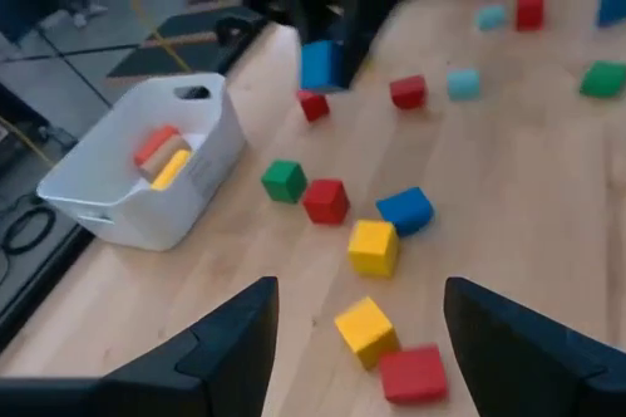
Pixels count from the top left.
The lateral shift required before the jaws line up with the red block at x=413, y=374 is 45 millimetres right.
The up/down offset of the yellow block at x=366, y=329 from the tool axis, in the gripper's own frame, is 95 millimetres down.
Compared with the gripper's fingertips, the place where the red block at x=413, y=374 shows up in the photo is lower.
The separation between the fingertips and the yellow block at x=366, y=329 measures 162 millimetres.
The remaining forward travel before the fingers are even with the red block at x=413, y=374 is 105 millimetres.
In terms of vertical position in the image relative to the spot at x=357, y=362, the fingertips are further up.
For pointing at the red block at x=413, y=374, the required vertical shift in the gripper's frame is down.
